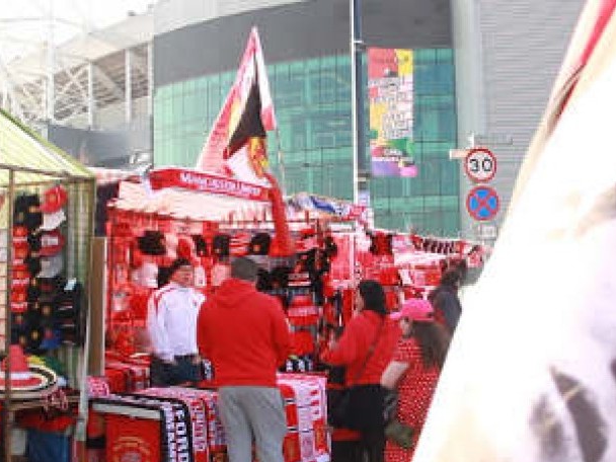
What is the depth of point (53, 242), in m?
5.832
